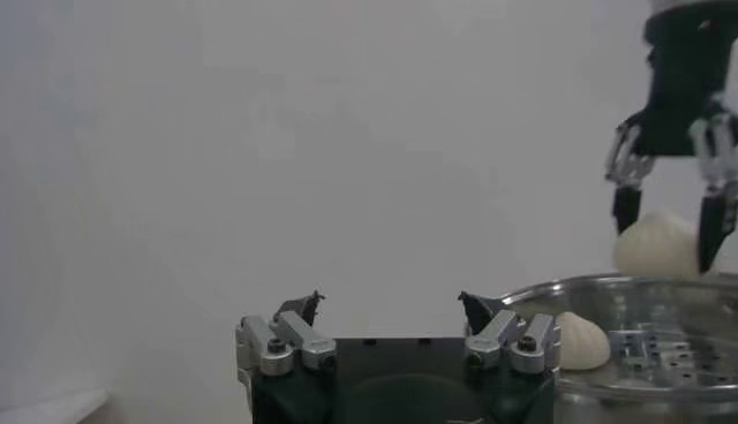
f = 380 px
The 3D distance between the point at (512, 195) and the point at (564, 52) comes to 0.256 m.
The point at (434, 108) lies at roughly 0.644 m from the camera.
The range from the camera to the point at (202, 323) is 0.665 m.
The z-distance from the camera to the point at (564, 52) is 0.639 m.
The vector from the point at (597, 211) to the point at (605, 366) has a length of 0.357 m.
The distance from the camera to the point at (512, 195) comes out to 0.662 m.
Depth comparison of the point at (605, 366) and the point at (597, 211): the farther is the point at (597, 211).
